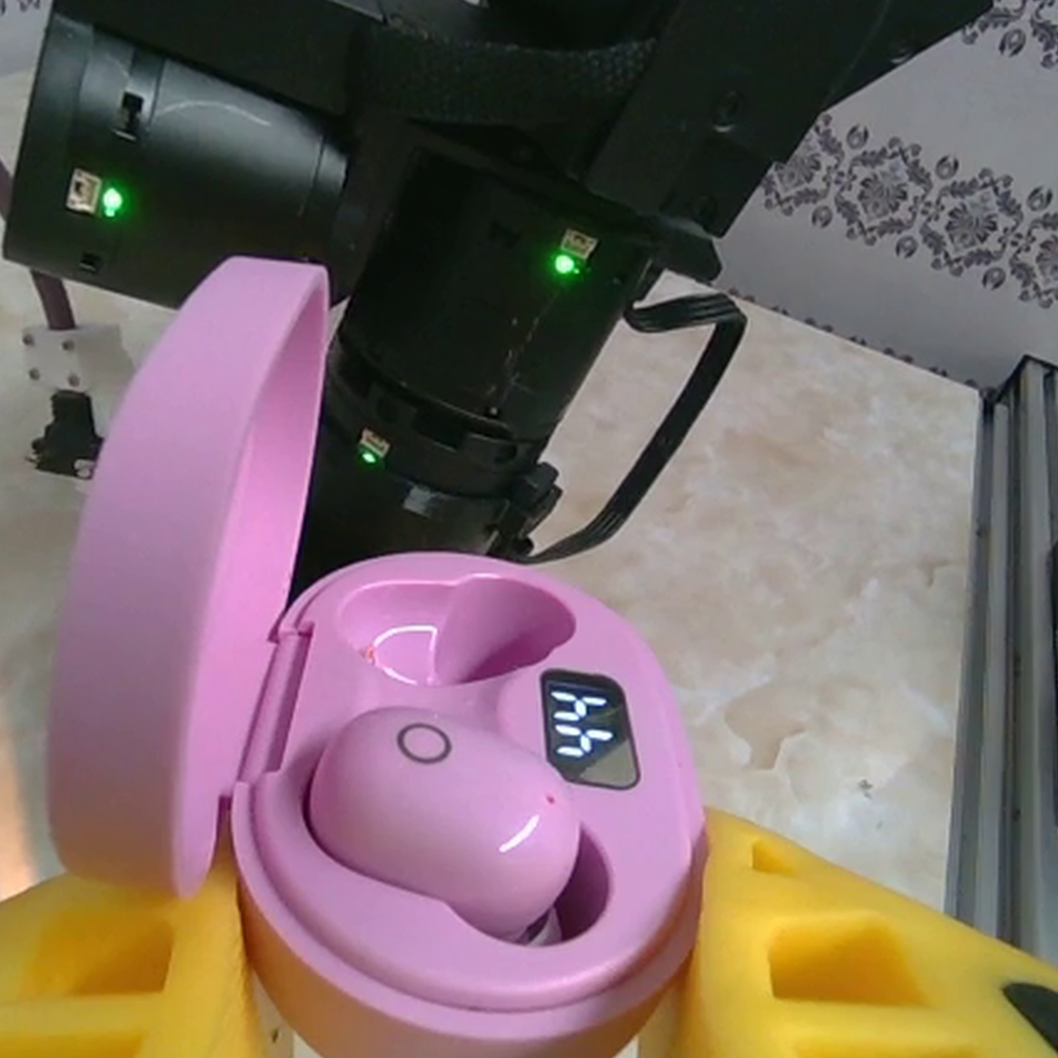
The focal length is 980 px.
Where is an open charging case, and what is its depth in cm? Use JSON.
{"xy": [587, 736], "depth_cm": 8.9}
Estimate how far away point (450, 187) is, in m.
0.19
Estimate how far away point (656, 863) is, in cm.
7.7
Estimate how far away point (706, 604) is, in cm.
41.9
